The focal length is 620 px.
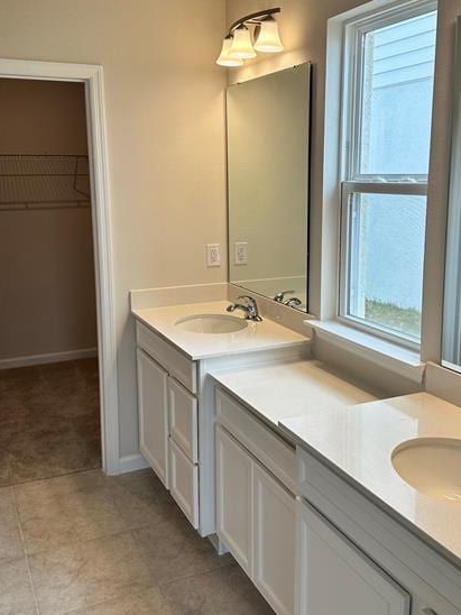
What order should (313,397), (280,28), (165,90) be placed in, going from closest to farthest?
(313,397)
(280,28)
(165,90)

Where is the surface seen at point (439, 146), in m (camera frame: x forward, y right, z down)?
(1.82, 0.63, -0.48)

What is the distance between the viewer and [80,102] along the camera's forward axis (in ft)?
16.5

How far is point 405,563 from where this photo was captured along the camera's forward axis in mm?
1313

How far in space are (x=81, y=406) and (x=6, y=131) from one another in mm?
2206

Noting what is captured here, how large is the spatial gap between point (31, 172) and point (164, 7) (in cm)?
236

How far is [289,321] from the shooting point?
279 cm

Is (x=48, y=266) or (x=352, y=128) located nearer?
(x=352, y=128)

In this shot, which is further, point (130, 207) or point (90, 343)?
point (90, 343)

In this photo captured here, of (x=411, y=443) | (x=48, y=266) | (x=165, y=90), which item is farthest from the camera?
(x=48, y=266)

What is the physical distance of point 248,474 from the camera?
2.18 meters

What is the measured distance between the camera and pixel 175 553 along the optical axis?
8.80 feet

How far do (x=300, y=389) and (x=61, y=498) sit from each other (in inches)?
60.6

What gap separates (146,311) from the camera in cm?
321

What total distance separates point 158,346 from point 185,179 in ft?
2.99

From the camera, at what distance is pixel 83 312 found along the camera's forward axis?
5376 mm

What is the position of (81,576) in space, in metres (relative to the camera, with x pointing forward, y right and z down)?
(2.55, -0.59, 1.06)

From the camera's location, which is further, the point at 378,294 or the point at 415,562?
the point at 378,294

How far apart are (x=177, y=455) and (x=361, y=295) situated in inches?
42.1

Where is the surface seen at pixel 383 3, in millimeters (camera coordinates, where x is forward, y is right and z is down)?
(2049, 519, -1034)

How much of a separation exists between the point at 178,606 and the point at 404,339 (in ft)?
4.22

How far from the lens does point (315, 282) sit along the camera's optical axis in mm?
2570

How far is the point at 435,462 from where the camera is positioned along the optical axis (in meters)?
1.64
